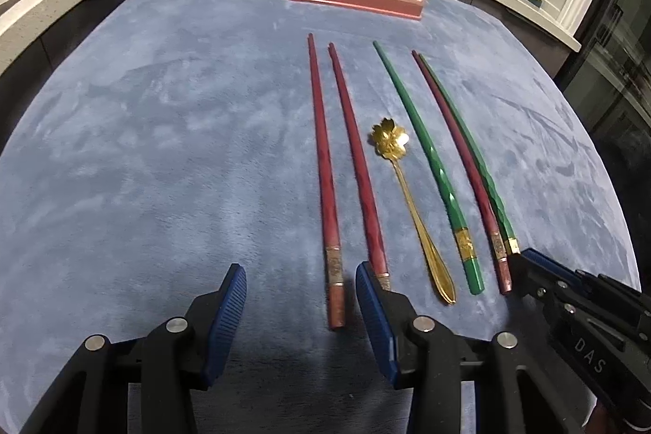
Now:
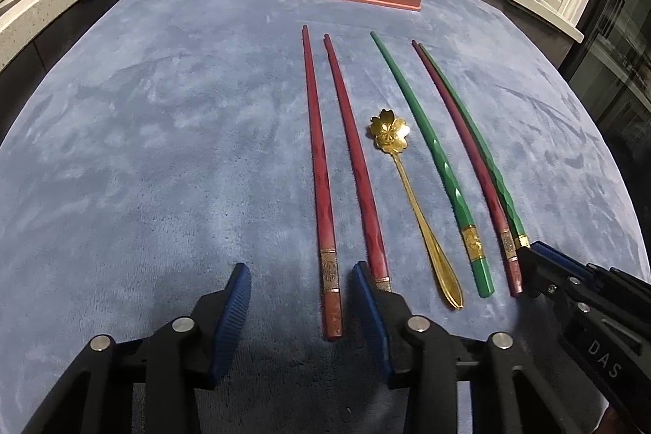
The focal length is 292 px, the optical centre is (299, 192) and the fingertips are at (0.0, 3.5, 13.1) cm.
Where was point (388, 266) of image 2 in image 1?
[387, 263]
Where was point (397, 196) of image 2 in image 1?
[396, 199]
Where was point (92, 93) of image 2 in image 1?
[102, 93]
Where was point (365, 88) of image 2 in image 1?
[368, 97]
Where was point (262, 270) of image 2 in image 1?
[273, 265]
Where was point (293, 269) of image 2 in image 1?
[301, 264]
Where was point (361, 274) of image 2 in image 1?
[365, 274]
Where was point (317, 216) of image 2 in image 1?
[323, 216]
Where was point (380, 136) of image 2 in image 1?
[381, 143]
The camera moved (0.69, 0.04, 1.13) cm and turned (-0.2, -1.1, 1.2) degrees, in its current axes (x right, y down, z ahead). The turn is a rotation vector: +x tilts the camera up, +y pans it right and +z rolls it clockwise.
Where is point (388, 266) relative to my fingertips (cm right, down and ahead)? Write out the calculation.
In image 1: (387, 263)
Lens distortion: small
Corrected for the turn = (387, 263) rotated by (0.2, 1.1, -1.2) degrees = (395, 260)
Parallax in x = 395 − 388 = 7 px, too small to triangulate
Estimated depth ≈ 12.7 cm
Right of the camera ≈ 4.1 cm
Down from the camera ≈ 3.4 cm
From the fingertips = (right, down, depth) − fingertips = (4.1, 3.4, 12.7) − (0.0, 3.5, 13.1) = (4.1, -0.1, -0.4) cm
Between the fingers? maybe
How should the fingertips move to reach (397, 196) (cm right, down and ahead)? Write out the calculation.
In image 1: (396, 199)
Lens distortion: small
Corrected for the turn = (396, 199) rotated by (0.2, 1.1, -1.2) degrees = (402, 196)
Parallax in x = 402 − 397 = 5 px, too small to triangulate
Estimated depth ≈ 15.0 cm
Right of the camera ≈ 5.3 cm
Down from the camera ≈ 0.2 cm
From the fingertips = (right, down, depth) − fingertips = (5.3, 0.2, 15.0) − (0.0, 3.5, 13.1) = (5.3, -3.3, 1.9) cm
Between the fingers? no
